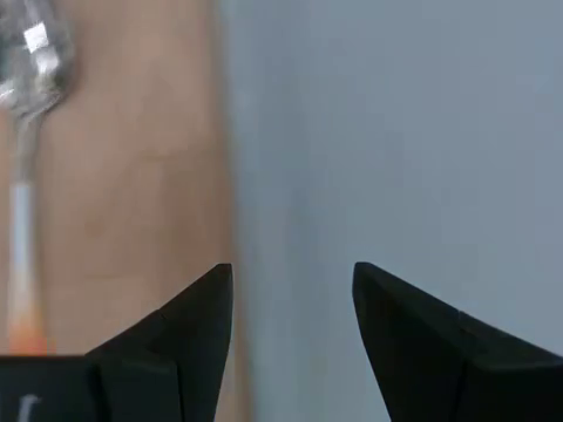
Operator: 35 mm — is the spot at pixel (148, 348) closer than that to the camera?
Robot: no
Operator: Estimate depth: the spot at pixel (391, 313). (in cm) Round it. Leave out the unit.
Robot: 8
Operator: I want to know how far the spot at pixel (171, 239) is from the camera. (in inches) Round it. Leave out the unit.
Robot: 6
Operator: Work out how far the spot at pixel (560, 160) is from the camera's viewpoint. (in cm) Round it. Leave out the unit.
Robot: 17
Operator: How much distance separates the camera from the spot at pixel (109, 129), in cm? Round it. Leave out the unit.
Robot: 14
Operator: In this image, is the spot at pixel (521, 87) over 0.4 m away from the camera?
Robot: no
